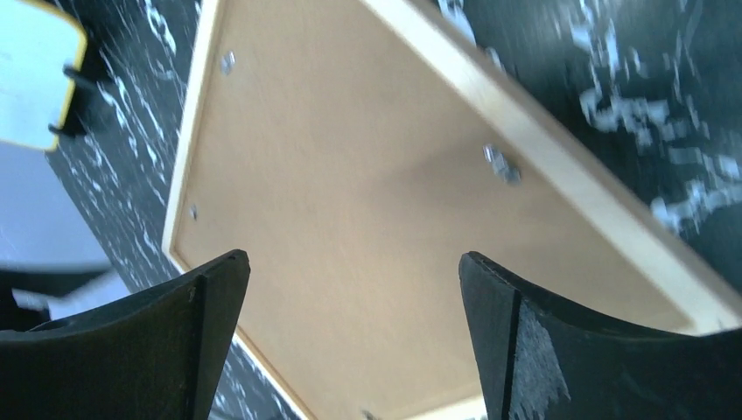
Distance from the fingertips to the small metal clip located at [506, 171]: 9.8 cm.
